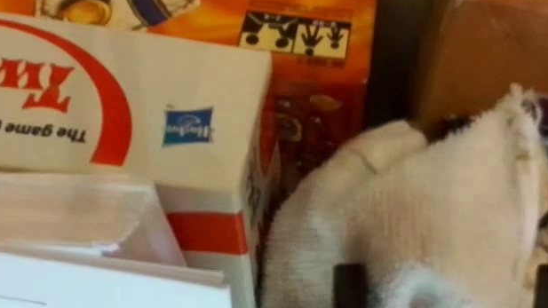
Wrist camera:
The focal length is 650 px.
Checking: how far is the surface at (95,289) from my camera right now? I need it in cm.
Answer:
16.7
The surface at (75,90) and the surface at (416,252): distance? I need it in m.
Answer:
0.094
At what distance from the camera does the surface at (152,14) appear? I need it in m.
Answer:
0.204
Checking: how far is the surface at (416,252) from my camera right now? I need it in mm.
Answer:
140
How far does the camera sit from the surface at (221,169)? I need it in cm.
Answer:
15.9
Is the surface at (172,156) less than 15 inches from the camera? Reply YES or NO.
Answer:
YES
